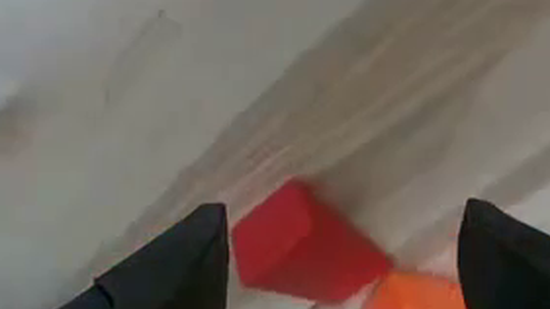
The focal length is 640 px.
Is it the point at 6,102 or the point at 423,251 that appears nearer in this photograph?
the point at 6,102

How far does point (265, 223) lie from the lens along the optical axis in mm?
220

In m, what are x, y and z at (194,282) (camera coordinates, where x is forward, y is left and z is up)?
(0.081, 0.010, -0.016)

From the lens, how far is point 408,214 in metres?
0.238

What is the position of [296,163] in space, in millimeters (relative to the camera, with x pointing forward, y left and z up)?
(215, -7, -3)

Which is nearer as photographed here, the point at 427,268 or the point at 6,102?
the point at 6,102

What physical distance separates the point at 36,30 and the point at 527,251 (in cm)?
14.0

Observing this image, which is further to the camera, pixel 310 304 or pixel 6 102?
pixel 310 304

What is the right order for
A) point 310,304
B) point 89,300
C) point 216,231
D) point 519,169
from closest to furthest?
1. point 89,300
2. point 216,231
3. point 519,169
4. point 310,304

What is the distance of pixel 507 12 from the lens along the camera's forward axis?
0.195 metres

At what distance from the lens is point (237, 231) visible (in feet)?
0.739

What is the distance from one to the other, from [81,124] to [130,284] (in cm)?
12.5

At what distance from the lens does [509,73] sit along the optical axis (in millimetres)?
208

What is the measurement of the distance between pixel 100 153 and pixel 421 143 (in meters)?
0.107

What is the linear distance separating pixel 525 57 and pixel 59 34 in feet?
0.477

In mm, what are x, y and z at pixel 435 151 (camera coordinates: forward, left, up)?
(223, -57, 1)

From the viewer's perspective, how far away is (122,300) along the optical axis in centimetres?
7.2

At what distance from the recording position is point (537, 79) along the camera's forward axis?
0.212 meters

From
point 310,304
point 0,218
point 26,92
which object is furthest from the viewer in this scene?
point 310,304

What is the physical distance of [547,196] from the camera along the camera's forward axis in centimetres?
24.7

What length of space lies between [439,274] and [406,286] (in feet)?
0.063

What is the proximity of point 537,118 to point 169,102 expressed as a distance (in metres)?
0.128

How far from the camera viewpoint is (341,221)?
23.0 centimetres
